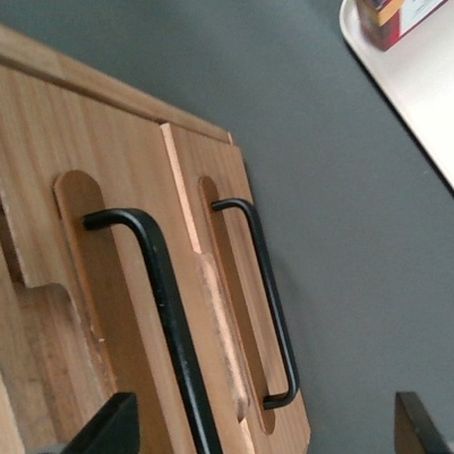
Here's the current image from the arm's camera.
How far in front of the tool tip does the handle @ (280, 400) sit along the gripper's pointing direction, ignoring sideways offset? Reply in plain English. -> The handle @ (280, 400) lies ahead of the gripper tips, along the gripper axis, by 178 mm.
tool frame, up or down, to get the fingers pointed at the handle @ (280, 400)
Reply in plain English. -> To aim directly at the handle @ (280, 400), the end effector must shift, in its own frame, down.
